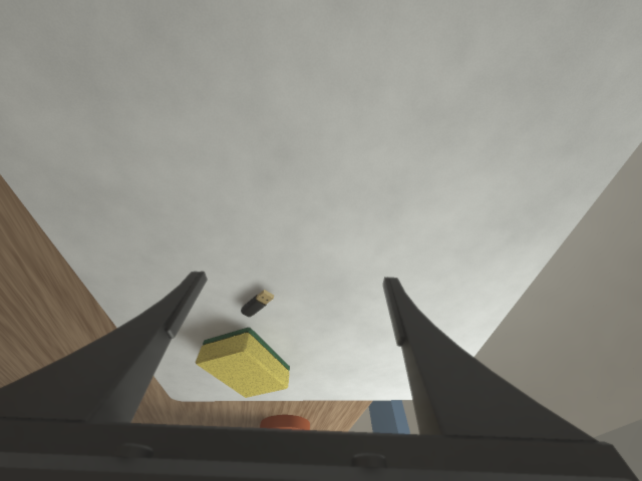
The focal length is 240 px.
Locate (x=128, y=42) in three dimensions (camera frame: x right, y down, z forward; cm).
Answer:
(-9.8, -10.1, 12.3)

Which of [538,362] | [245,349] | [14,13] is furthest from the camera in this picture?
[538,362]

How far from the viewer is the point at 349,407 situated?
0.401 metres

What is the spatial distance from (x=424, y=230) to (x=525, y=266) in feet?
0.360

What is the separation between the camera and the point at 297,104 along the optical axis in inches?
5.54

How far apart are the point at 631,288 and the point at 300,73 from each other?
7.915 ft

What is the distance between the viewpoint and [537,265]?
220 mm

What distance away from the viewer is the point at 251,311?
23.5cm

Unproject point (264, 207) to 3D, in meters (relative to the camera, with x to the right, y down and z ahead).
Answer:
(-0.042, -0.024, 0.180)

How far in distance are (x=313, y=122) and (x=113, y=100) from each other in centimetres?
11.4

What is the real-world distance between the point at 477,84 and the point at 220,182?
0.169 meters

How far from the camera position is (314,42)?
4.90 inches

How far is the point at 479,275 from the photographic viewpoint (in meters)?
0.226

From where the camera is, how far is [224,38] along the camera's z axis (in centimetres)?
12.3

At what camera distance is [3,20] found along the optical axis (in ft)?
0.385

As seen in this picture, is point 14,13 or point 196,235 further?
point 196,235

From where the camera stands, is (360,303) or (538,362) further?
(538,362)

